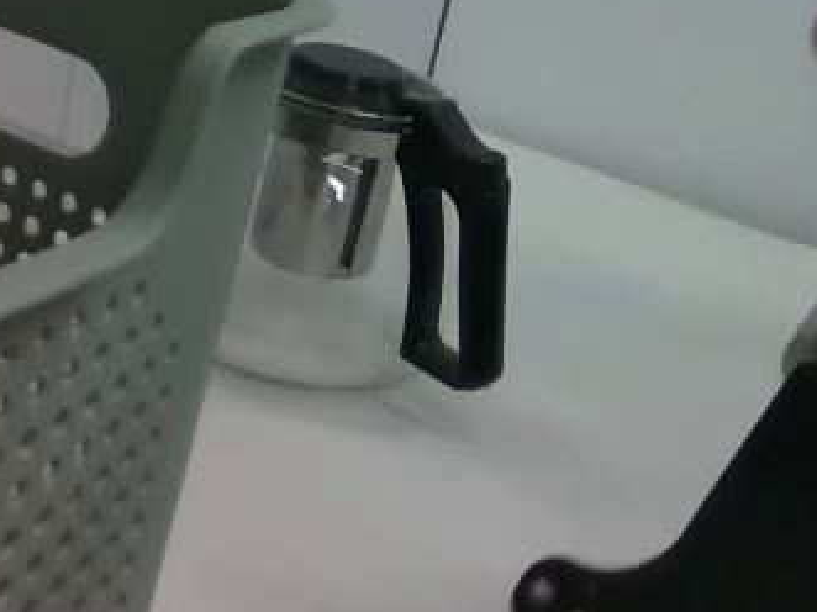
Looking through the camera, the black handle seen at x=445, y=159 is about five hundred forty-nine millimetres away.
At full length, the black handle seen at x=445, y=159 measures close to one hundred eight millimetres.
